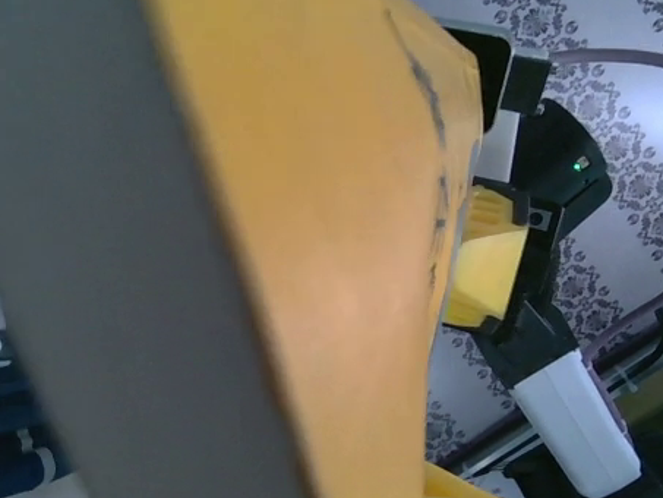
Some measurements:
What's the distance between pixel (476, 242) and pixel (215, 479)?
(A) 101 millimetres (B) 242 millimetres (C) 156 millimetres
(C) 156 millimetres
What's the distance between pixel (624, 78) and pixel (543, 409)?
(A) 116 millimetres (B) 231 millimetres (C) 914 millimetres (D) 460 millimetres
(D) 460 millimetres
What's the distance between pixel (590, 155) and pixel (492, 208)?
(A) 32 millimetres (B) 142 millimetres (C) 67 millimetres
(B) 142 millimetres
Is pixel (492, 208) less than 90 millimetres away from where the picture was taken?
(A) No (B) Yes
(A) No
Pixel (624, 78) is further than pixel (474, 262) by how much?
(A) 490 millimetres (B) 1063 millimetres
(A) 490 millimetres
Is pixel (543, 409) or is pixel (590, 155) the farther one from the camera?
(A) pixel (590, 155) (B) pixel (543, 409)
(B) pixel (543, 409)
